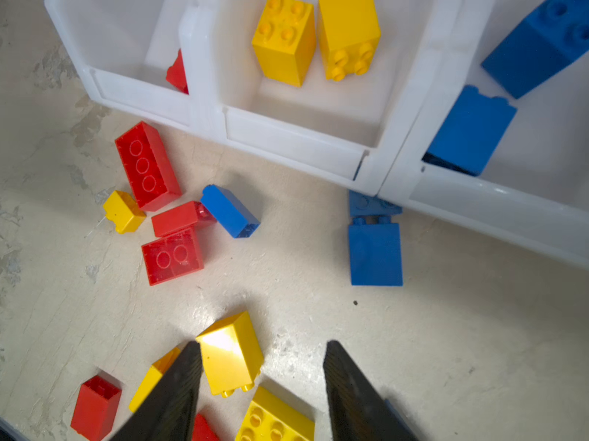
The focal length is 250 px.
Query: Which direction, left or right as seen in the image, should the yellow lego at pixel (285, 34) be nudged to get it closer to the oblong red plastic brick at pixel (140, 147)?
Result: left
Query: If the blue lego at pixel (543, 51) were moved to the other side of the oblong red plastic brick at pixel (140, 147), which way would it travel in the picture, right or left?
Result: left
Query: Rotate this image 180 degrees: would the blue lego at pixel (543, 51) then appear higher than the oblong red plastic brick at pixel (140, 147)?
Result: no
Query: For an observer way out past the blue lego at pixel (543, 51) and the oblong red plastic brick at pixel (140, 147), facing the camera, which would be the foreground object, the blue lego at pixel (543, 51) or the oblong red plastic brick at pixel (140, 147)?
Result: the oblong red plastic brick
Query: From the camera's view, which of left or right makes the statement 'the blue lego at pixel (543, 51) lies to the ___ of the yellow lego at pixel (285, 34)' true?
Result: right
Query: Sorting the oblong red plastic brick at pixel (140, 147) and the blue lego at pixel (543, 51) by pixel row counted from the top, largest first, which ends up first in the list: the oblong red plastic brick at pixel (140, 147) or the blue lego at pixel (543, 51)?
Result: the oblong red plastic brick
